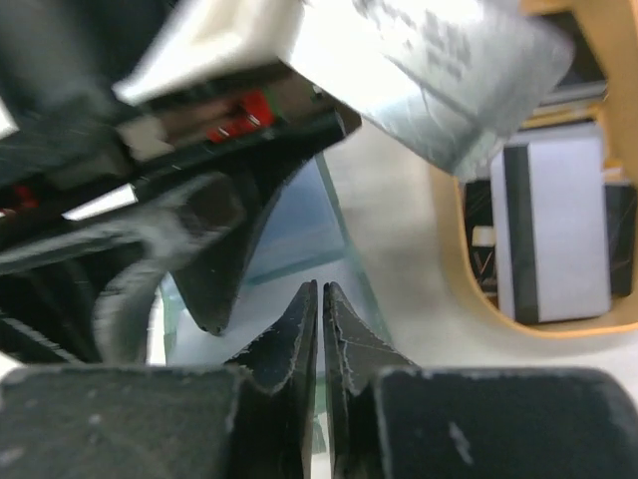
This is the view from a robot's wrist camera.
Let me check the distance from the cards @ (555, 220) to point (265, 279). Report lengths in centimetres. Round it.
15 cm
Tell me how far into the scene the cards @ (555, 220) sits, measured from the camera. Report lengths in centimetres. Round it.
20 cm
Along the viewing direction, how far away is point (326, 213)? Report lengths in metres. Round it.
0.23 m
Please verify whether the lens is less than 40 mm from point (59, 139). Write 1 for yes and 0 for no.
0
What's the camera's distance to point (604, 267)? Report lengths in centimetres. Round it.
20 cm
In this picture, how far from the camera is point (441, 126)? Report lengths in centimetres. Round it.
7 cm
